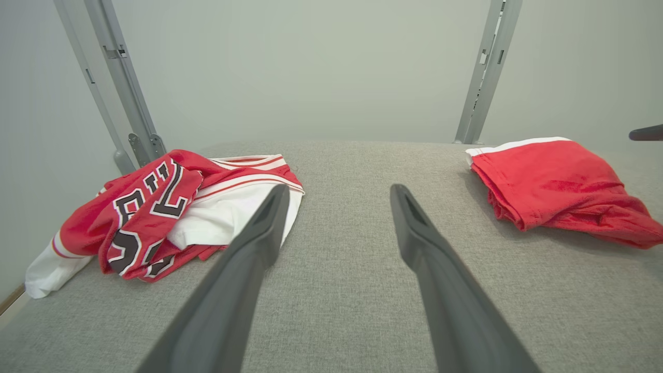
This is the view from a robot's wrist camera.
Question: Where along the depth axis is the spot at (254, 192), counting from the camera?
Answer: 27.7 centimetres

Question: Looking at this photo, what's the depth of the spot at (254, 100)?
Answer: 74.9 centimetres

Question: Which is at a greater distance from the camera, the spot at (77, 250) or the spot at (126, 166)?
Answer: The spot at (126, 166)

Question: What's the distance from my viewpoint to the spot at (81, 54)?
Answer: 56.8 centimetres

